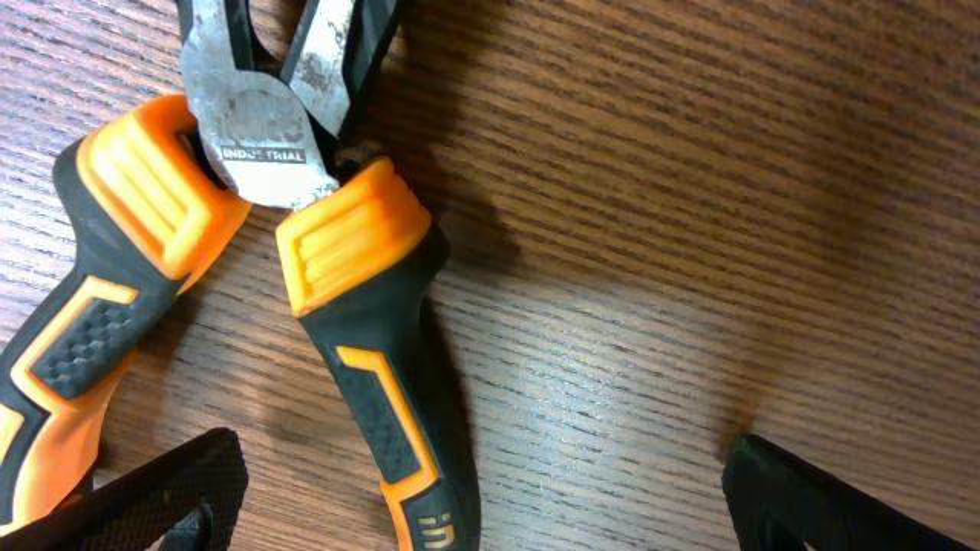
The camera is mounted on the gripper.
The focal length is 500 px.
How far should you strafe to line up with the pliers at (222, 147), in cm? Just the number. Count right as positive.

-3.1

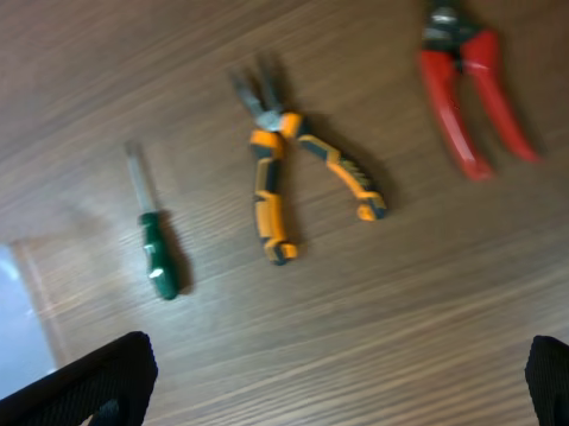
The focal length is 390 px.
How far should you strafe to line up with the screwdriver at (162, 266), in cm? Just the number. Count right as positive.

-14.6

